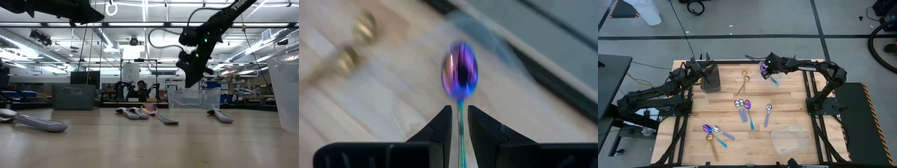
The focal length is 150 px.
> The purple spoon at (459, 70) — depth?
Its depth is about 15.3 cm.
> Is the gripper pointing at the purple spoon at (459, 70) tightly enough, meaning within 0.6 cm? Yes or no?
No
